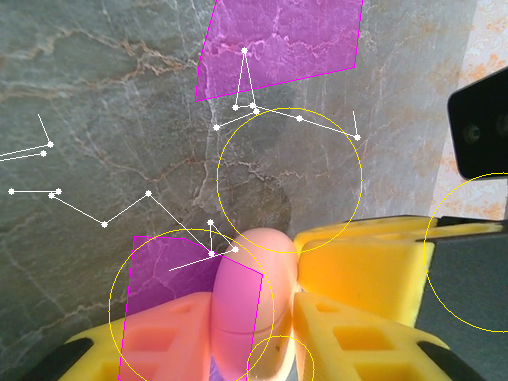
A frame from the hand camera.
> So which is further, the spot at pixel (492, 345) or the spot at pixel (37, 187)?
The spot at pixel (492, 345).
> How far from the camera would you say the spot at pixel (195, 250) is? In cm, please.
9.6 cm.
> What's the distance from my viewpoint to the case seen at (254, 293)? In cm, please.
8.3 cm.
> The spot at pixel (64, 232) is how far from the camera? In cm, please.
6.4 cm.
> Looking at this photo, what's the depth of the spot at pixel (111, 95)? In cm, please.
6.6 cm.
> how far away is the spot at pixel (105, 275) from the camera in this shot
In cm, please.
7.3 cm.
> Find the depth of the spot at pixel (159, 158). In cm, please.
7.8 cm.
